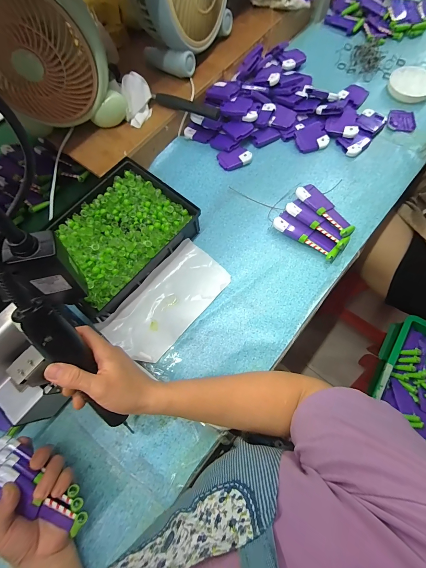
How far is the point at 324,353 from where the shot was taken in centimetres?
118.7

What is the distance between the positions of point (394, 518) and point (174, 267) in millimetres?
390

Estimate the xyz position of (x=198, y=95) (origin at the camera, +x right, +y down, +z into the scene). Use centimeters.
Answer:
(-3.0, -39.3, 52.9)

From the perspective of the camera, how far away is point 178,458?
36.3cm

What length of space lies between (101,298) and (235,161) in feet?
1.205

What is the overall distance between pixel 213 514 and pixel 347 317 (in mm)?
1106

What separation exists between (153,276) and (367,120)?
1.786ft

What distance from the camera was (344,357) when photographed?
1148 millimetres

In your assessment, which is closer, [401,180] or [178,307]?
[178,307]

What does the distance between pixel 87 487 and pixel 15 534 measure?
84 mm

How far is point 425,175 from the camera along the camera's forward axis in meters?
0.656

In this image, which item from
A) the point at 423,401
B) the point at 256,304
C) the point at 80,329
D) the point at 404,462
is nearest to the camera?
the point at 404,462

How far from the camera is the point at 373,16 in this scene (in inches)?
25.28

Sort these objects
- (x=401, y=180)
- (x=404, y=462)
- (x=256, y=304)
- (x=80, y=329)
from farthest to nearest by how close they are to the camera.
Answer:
(x=401, y=180) > (x=256, y=304) > (x=80, y=329) > (x=404, y=462)

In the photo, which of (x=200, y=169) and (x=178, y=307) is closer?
(x=178, y=307)

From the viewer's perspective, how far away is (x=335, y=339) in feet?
3.845

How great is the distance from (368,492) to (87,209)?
51.5 centimetres

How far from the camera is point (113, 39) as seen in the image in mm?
585

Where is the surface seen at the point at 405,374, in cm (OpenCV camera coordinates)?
(44.6, 21.0, 58.8)

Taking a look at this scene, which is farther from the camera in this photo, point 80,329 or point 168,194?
point 168,194

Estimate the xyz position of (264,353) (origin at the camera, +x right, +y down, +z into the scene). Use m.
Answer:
(0.082, 0.110, 0.402)

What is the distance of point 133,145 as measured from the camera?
1.600 feet

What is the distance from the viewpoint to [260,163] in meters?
0.524
